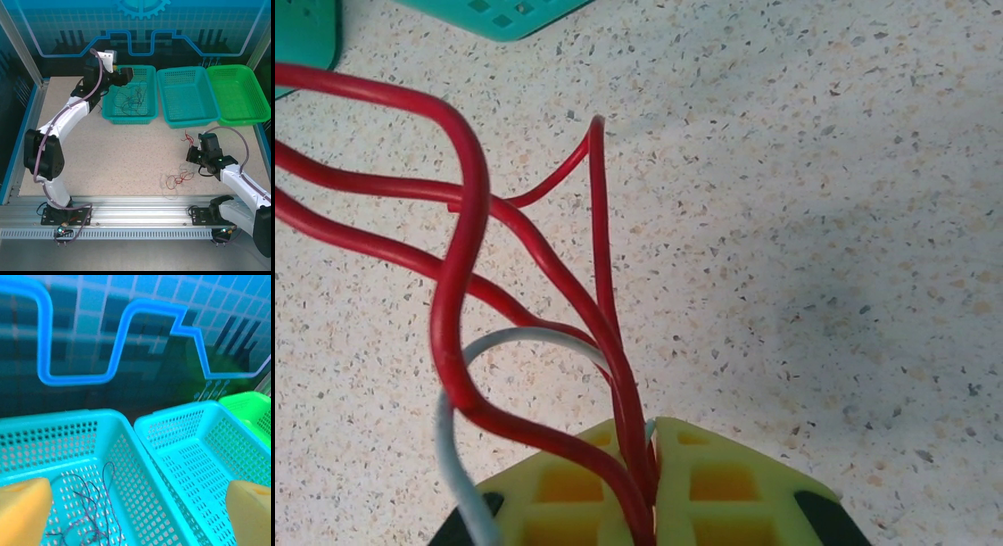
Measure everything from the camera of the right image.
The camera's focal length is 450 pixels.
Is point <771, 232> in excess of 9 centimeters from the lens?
yes

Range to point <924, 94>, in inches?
5.3 inches

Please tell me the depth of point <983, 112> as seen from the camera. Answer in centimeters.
12.9 centimeters

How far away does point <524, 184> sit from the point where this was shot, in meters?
0.185 meters

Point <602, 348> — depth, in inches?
2.8 inches

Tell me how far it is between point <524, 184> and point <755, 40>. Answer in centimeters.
10.4 centimeters

